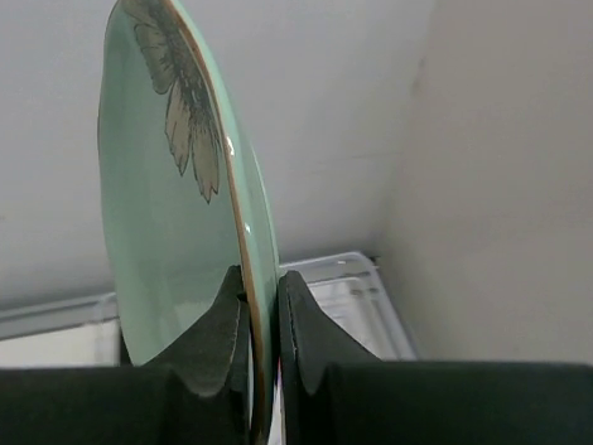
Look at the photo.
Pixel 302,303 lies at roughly 113 millimetres from the camera.
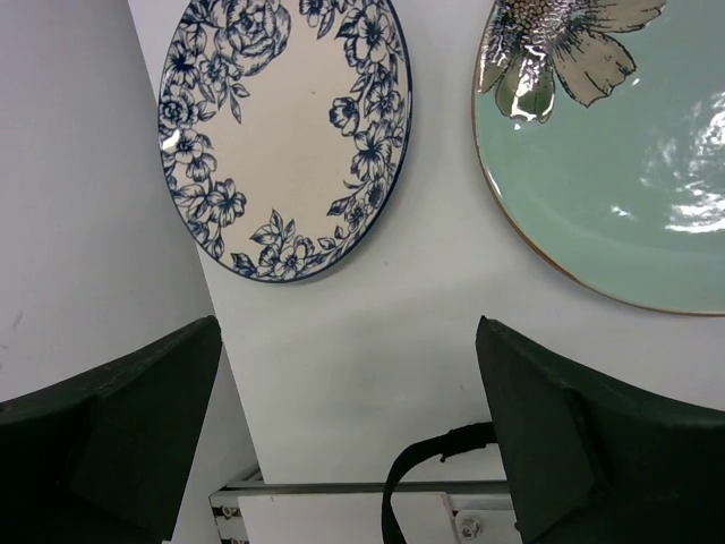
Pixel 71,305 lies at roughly 360 millimetres from the camera.
